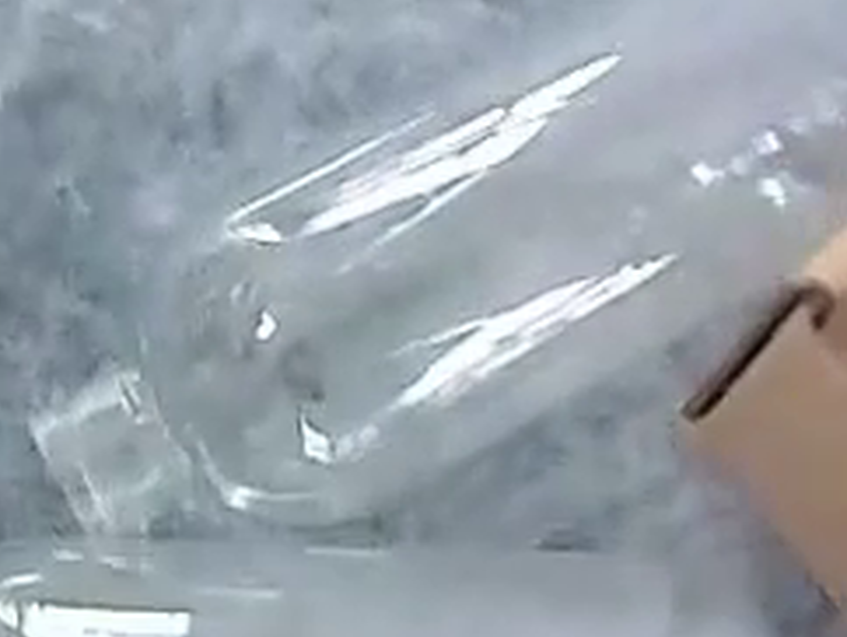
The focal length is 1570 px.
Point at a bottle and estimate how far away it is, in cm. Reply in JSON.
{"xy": [498, 250], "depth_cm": 22.8}
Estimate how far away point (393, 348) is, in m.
0.222
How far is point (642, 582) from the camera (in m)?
0.212
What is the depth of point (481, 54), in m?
0.239
